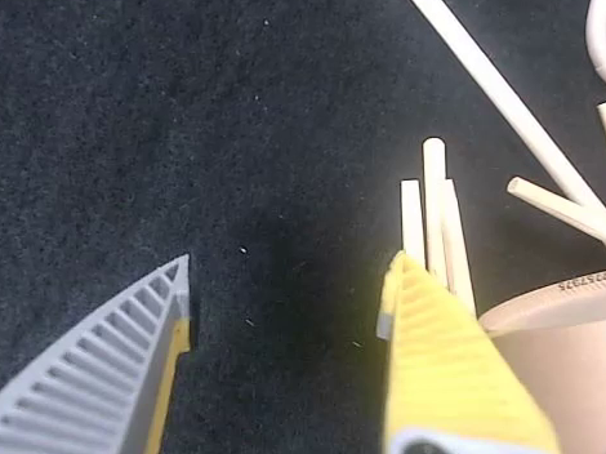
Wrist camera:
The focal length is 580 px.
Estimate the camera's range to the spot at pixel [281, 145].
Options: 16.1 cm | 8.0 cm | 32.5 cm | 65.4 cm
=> 16.1 cm
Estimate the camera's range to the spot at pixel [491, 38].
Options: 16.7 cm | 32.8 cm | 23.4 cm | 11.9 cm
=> 16.7 cm
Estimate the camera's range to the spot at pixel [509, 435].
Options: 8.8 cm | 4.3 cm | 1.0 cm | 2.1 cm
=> 8.8 cm
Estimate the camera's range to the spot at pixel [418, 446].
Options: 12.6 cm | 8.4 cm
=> 8.4 cm
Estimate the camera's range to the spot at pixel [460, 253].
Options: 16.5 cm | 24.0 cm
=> 16.5 cm
